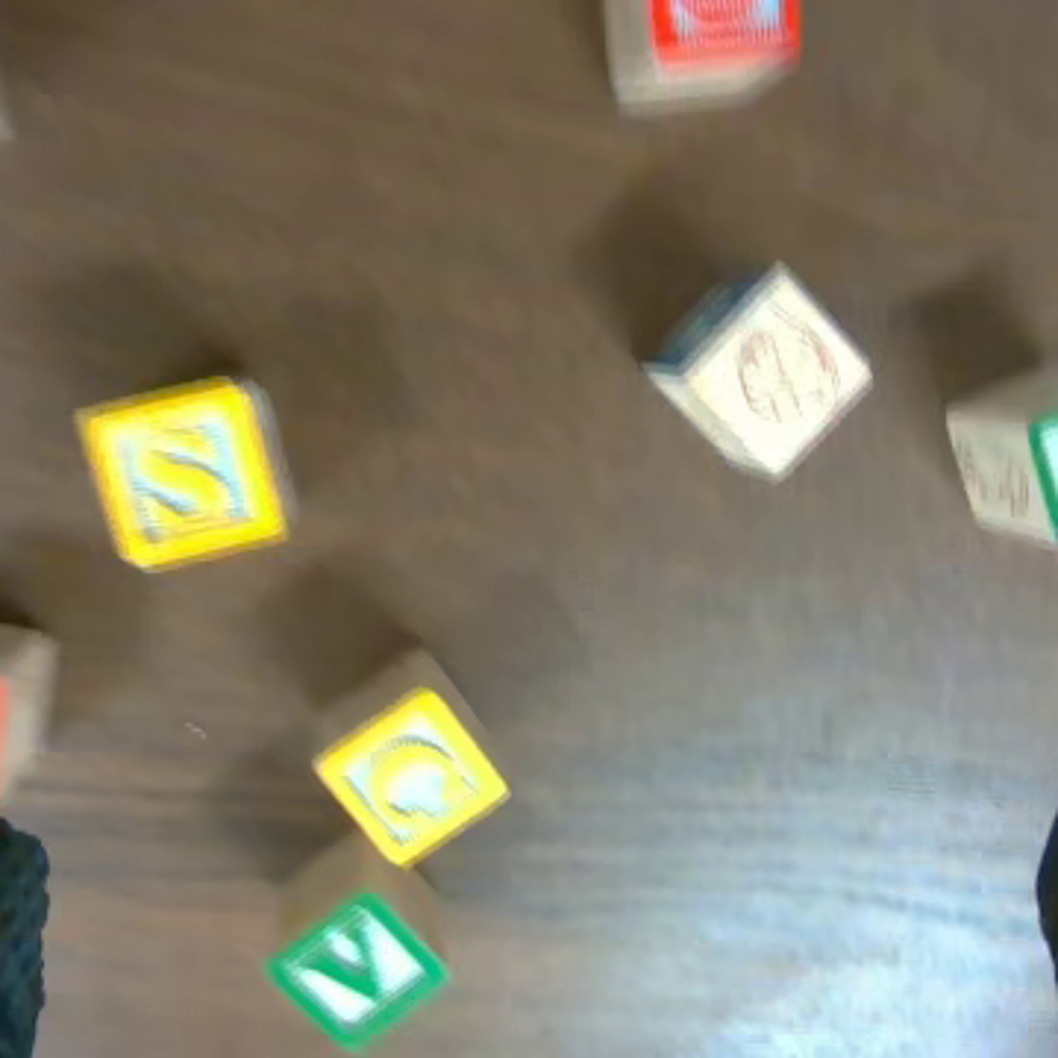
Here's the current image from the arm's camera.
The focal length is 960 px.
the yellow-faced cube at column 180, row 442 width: 3 centimetres
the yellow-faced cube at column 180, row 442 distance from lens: 18 centimetres
